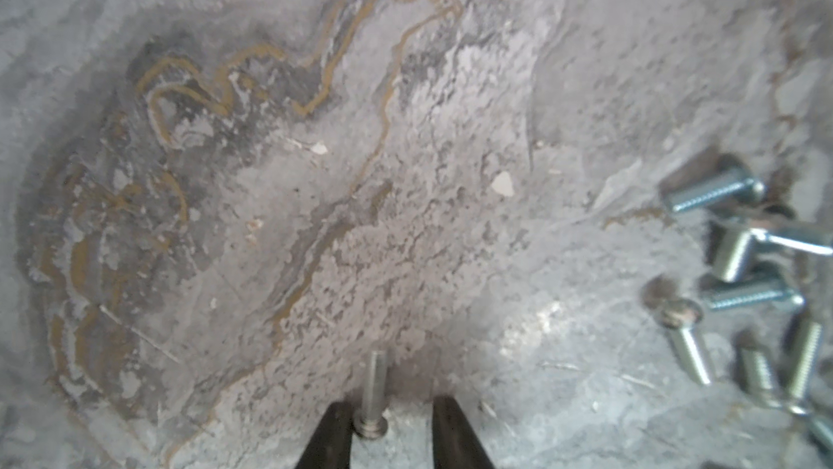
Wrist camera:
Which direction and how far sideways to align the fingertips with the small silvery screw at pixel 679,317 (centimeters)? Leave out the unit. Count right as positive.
6.9
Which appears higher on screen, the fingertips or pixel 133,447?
the fingertips
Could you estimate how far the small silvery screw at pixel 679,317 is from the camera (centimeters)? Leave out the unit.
8.1
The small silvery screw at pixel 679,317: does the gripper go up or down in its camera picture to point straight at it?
up
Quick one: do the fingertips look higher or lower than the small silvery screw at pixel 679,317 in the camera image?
lower
